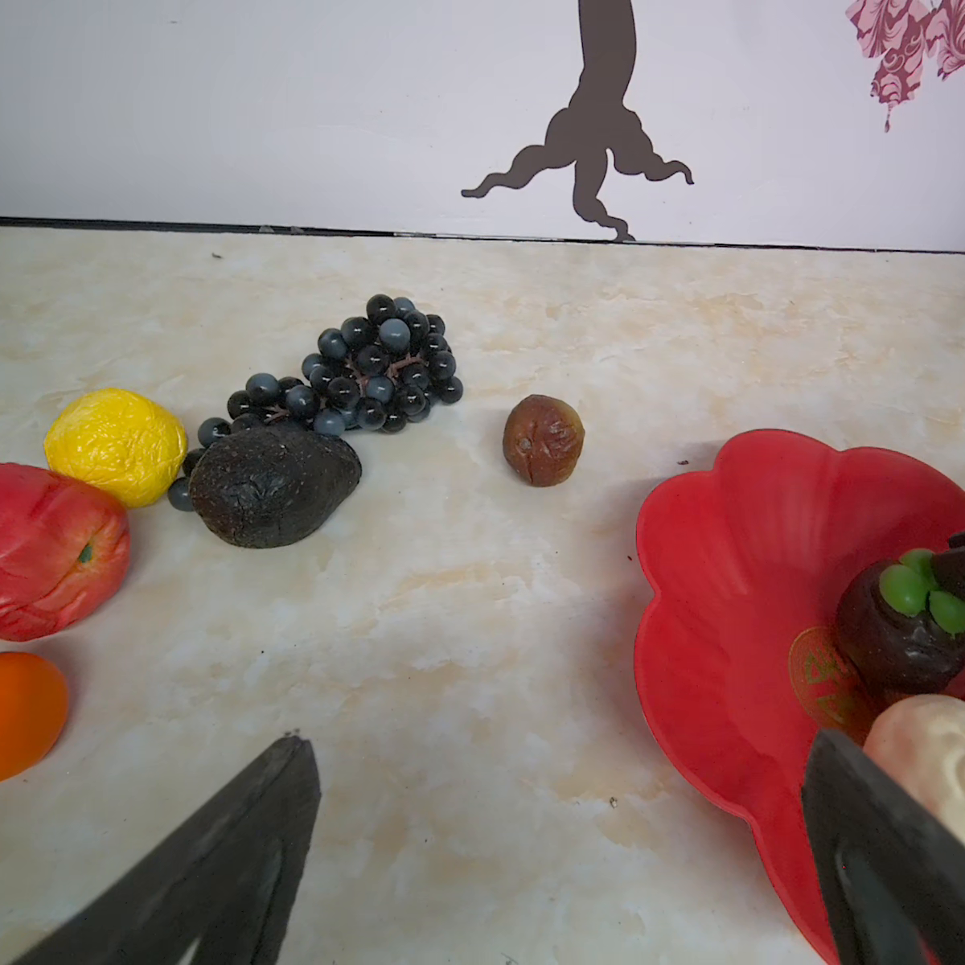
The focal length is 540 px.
The fingertips would come level with the dark fruit at [542, 433] after a forward move of 22.7 cm.
The left/right gap between the gripper fingers and the dark fruit at [542, 433] measures 0.5 cm to the left.
